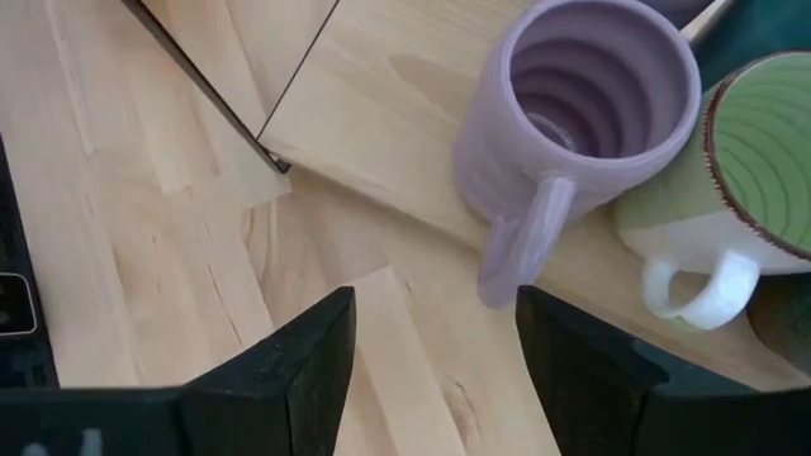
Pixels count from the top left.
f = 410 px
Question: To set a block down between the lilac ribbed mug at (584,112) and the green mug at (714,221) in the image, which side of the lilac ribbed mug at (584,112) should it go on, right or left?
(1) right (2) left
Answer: (1) right

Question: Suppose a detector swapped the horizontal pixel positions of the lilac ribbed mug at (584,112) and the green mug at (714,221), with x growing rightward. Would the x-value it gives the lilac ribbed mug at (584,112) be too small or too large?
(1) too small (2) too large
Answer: (2) too large

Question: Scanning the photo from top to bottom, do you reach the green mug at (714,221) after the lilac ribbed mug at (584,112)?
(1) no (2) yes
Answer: (2) yes

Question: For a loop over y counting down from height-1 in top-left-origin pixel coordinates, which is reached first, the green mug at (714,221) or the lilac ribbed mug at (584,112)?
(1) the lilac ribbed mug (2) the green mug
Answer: (2) the green mug

